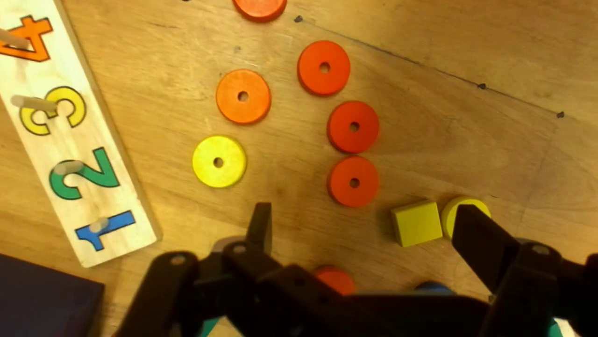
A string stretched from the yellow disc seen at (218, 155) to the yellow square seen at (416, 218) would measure 15 cm.
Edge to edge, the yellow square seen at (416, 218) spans 3 cm.
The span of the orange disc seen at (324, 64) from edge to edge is 4 cm.
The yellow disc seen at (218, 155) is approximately 4 cm in width.
